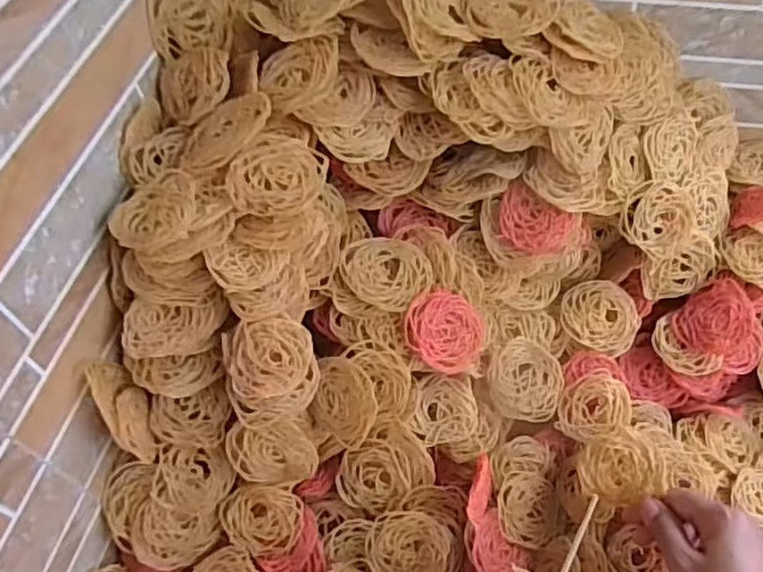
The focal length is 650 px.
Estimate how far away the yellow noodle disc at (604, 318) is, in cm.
54.1
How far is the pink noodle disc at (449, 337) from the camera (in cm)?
48.9
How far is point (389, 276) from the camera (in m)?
0.472
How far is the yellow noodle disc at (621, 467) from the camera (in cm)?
46.3
